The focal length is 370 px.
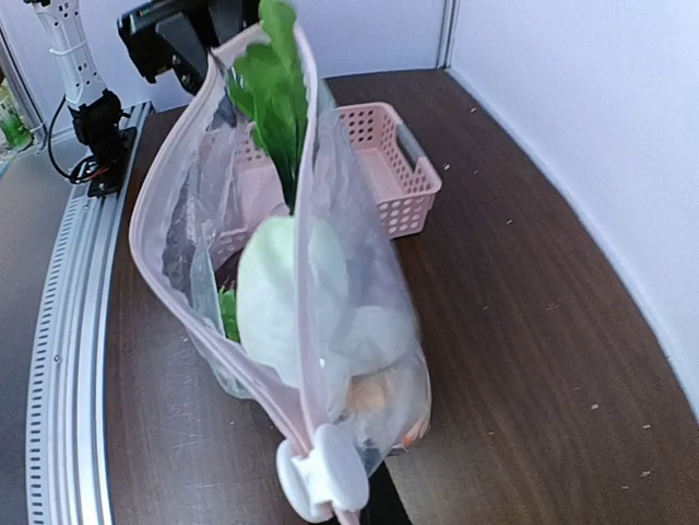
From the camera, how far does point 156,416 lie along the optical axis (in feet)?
1.086

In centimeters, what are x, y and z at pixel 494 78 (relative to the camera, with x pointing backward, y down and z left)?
(-67.8, -38.2, -29.3)

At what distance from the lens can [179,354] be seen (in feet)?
1.231

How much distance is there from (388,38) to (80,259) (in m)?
0.777

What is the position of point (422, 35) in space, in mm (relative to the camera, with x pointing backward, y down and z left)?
(-777, -544, -163)

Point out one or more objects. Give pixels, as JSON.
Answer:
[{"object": "white slider", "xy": [322, 481]}]

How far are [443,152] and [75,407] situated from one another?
25.56 inches

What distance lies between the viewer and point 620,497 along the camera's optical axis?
27.4 centimetres

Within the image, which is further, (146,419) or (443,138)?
(443,138)

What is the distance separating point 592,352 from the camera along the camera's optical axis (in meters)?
0.381

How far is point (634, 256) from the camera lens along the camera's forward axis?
44.5cm

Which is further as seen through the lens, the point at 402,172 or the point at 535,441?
the point at 402,172

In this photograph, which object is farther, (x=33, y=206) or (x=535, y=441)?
(x=33, y=206)

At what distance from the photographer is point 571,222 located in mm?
508

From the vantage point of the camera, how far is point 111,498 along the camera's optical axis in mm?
271

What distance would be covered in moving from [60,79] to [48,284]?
509 mm

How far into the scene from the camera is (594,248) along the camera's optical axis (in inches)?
18.81

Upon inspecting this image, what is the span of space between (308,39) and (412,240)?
53.5 centimetres
